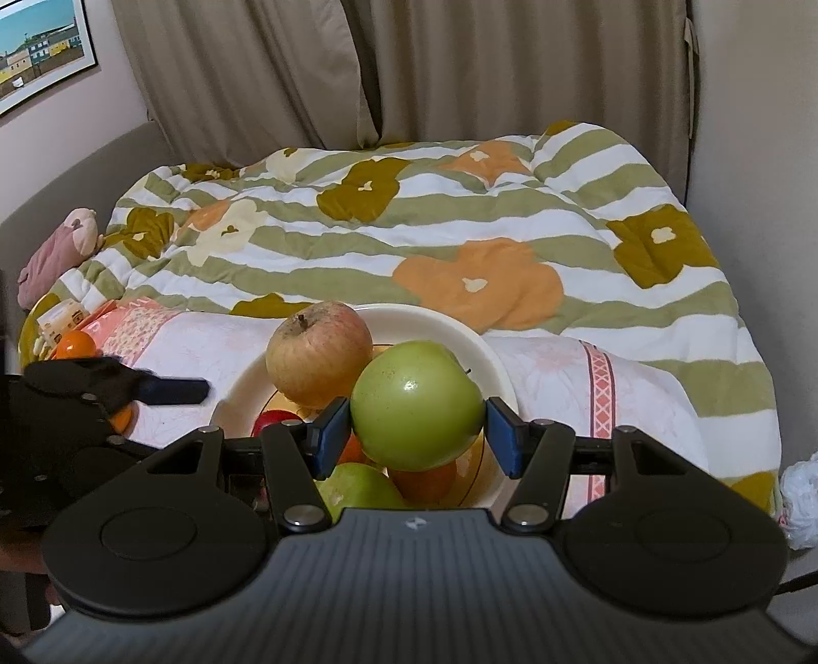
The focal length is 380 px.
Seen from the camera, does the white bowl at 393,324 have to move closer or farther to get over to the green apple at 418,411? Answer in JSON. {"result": "closer"}
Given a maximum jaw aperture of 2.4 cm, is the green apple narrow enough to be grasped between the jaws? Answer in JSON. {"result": false}
